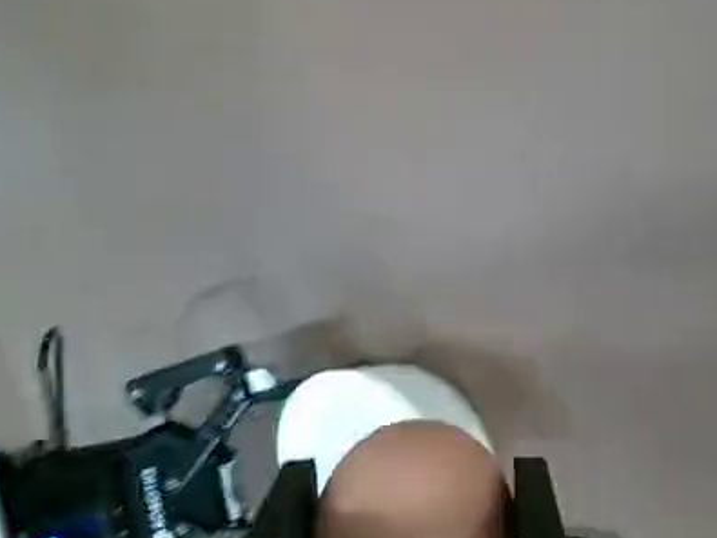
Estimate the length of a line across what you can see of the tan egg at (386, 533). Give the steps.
Actual span ≈ 3.8 cm
Edge pixels: (318, 533), (505, 533)
Apparent span = 505 - 318 = 187 px
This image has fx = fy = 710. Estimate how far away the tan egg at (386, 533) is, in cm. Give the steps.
Depth = focal length * actual span / apparent span = 710 * 3.8 / 187 = 14.4 cm
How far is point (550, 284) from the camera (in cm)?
31.8
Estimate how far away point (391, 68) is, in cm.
35.1
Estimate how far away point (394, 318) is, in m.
0.378
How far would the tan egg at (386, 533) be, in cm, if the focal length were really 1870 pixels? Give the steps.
Depth = focal length * actual span / apparent span = 1870 * 3.8 / 187 = 38.0 cm
